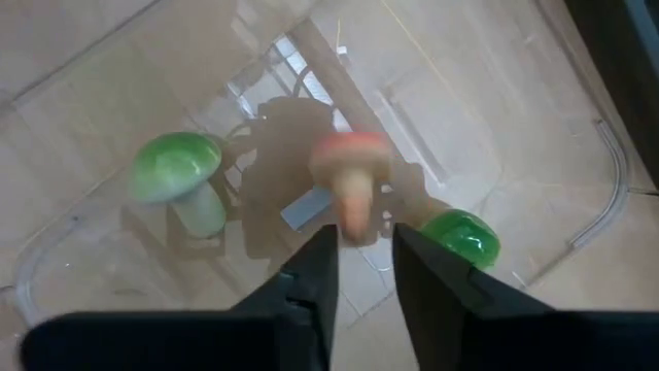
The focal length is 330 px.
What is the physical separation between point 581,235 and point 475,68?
8.9 centimetres

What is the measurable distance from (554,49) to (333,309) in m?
0.14

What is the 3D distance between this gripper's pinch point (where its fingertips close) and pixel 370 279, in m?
0.04

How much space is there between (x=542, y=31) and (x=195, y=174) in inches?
5.64

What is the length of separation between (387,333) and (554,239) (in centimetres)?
8.4

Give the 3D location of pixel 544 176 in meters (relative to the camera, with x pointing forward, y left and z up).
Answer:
(0.143, -0.092, 0.004)

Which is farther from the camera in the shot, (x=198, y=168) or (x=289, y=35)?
(x=289, y=35)

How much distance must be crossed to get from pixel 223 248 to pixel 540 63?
147 millimetres

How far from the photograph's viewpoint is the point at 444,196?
0.14 meters

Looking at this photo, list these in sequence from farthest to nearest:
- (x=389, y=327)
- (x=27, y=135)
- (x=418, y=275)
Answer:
1. (x=389, y=327)
2. (x=27, y=135)
3. (x=418, y=275)

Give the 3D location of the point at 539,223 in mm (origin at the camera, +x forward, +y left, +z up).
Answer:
(145, -91, -16)

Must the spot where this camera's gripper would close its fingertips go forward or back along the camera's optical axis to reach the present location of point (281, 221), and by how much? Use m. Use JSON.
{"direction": "forward", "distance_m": 0.021}

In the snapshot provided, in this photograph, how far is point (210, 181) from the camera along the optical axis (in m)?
0.12

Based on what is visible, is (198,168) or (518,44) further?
(518,44)

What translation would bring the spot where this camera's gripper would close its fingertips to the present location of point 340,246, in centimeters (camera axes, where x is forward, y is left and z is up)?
(2.6, 0.6, -0.6)

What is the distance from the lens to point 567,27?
0.14m

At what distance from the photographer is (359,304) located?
0.457 ft

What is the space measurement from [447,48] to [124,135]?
12.5cm

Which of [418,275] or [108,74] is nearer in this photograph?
[418,275]

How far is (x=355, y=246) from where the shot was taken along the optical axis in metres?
0.14

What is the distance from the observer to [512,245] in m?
0.14

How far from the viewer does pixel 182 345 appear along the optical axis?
0.120 ft

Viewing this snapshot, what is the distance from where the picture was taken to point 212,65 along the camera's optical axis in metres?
0.12

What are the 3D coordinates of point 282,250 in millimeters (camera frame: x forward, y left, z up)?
(132, 18, -26)

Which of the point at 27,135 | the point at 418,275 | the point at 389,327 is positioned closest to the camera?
the point at 418,275

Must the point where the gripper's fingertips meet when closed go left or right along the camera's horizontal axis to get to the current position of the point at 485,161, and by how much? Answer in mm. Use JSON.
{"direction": "right", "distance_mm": 54}

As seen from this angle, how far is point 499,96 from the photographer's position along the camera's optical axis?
0.14m
